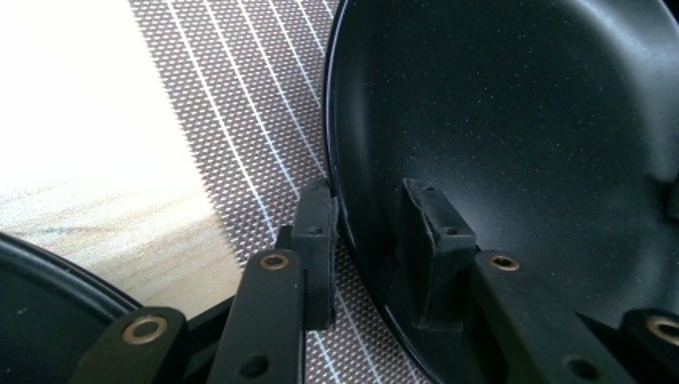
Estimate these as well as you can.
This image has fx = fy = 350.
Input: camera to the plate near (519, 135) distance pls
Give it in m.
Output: about 0.158 meters
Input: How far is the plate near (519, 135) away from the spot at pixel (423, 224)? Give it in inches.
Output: about 4.1 inches
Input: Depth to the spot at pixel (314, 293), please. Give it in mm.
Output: about 77 millimeters
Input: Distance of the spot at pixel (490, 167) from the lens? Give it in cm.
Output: about 14.6 centimeters
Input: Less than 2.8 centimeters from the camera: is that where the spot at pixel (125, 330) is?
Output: no
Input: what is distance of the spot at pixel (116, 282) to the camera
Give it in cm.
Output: about 9.2 centimeters
